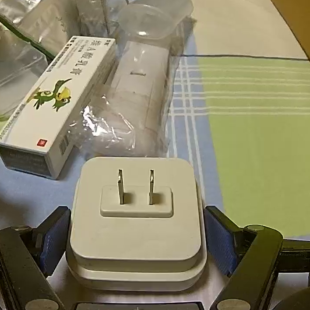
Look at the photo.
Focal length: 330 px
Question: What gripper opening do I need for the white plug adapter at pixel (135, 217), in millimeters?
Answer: 51 mm.

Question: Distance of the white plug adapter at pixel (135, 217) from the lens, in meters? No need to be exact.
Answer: 0.12 m.

